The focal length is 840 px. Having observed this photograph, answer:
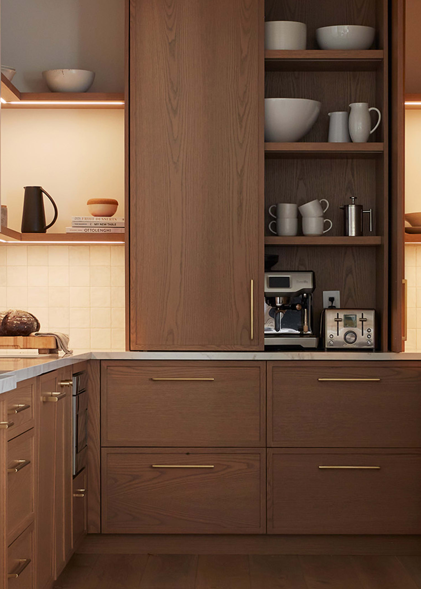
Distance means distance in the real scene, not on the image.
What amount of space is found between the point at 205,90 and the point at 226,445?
1.56 metres

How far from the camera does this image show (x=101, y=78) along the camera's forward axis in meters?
4.19

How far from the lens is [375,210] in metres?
4.06

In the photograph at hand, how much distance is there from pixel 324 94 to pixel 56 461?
2152 mm

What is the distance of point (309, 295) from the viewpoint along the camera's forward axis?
3.88 m

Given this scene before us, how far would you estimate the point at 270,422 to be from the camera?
364 cm

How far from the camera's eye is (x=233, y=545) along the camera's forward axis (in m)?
3.70

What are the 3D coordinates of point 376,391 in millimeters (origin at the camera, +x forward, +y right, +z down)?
(3615, 712, 413)

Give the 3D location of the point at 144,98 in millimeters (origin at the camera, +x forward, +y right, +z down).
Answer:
(3733, -294, -874)

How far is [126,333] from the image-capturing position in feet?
12.3

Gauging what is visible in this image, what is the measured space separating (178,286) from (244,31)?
1170mm

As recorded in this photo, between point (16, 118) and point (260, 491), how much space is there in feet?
7.08

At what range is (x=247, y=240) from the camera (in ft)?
12.3

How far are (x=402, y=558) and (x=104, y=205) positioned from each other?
207 centimetres

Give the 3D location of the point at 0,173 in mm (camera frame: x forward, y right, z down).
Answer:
(3725, -923, -533)

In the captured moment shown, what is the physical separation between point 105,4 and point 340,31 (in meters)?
1.22

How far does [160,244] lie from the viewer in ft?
12.3

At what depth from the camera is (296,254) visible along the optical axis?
161 inches
